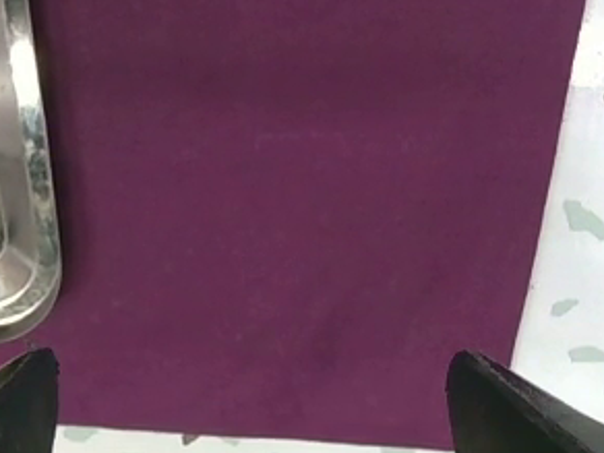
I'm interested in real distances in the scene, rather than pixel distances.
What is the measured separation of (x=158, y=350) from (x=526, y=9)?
0.157m

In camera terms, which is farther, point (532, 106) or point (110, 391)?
point (110, 391)

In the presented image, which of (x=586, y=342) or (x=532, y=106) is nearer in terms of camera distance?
(x=532, y=106)

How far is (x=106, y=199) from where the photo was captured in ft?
0.818

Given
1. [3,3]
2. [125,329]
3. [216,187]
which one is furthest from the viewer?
[125,329]

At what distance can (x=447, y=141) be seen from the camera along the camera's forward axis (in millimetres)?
234

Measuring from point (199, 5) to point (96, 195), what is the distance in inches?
2.66

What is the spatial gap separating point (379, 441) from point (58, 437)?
0.392ft

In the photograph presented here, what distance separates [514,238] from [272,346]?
0.280ft

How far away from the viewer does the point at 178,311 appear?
26.6cm

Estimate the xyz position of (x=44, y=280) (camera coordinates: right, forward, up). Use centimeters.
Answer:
(-8.3, 25.7, -1.7)

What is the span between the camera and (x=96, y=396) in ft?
0.936

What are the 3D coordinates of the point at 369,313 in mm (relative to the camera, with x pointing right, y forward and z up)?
(21, 262, -28)

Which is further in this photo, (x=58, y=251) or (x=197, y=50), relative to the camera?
(x=58, y=251)

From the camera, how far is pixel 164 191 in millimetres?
247

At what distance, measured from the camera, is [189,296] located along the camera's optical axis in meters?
0.263

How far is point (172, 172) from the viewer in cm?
24.4

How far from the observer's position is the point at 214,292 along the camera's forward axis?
0.262 metres

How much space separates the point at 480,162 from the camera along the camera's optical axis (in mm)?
236

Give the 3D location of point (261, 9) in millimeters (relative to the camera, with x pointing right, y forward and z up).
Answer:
(-11, 221, 58)

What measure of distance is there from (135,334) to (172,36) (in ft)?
0.336

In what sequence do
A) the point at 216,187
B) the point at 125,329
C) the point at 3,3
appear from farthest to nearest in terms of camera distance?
the point at 125,329 > the point at 216,187 > the point at 3,3

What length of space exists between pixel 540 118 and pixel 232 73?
8.6 centimetres
